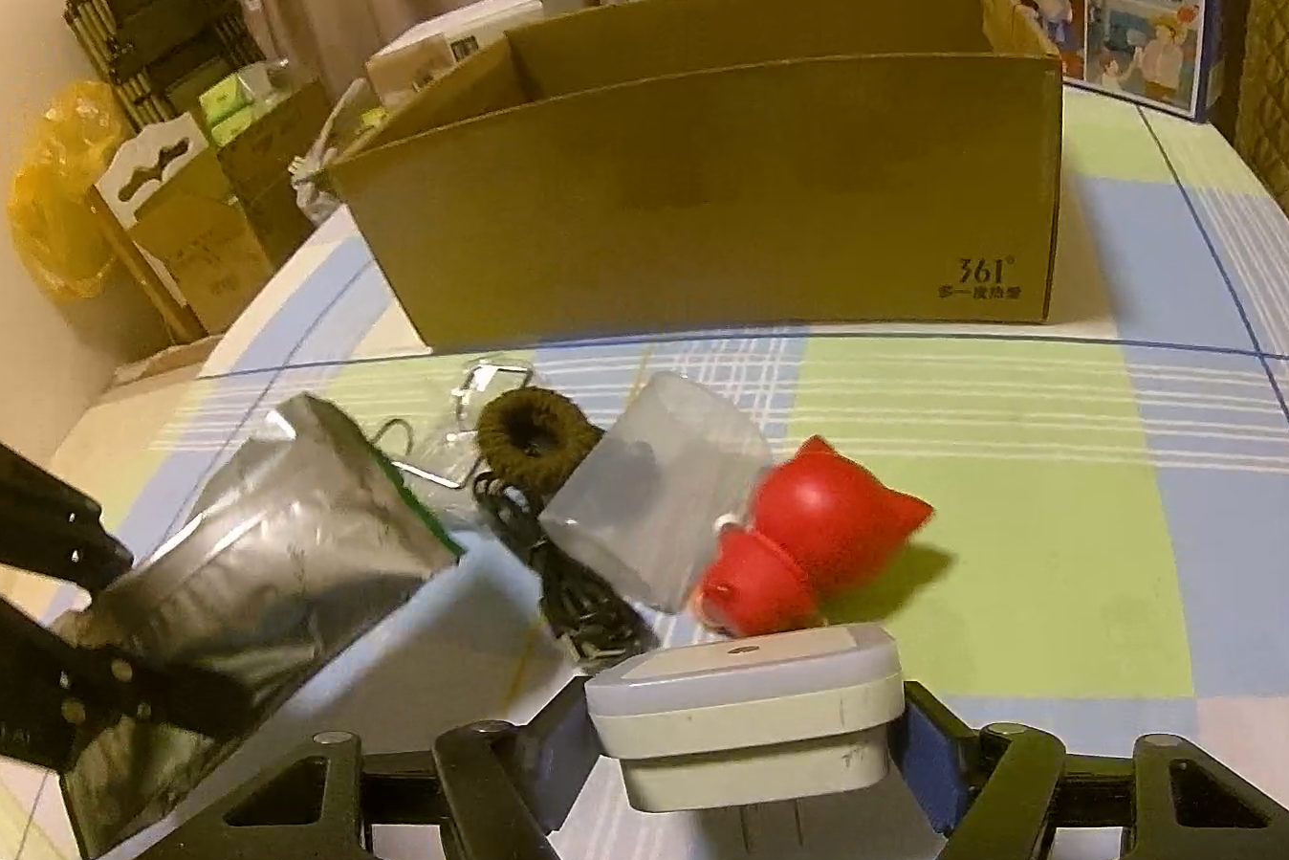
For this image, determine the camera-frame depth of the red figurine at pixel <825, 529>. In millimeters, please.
207 mm

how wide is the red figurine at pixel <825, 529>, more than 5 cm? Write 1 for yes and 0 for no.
0

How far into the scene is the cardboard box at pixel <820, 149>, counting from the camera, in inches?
10.0 in

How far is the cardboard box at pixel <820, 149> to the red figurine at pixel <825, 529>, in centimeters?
15.5 cm

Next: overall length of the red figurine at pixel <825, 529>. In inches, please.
2.5 in

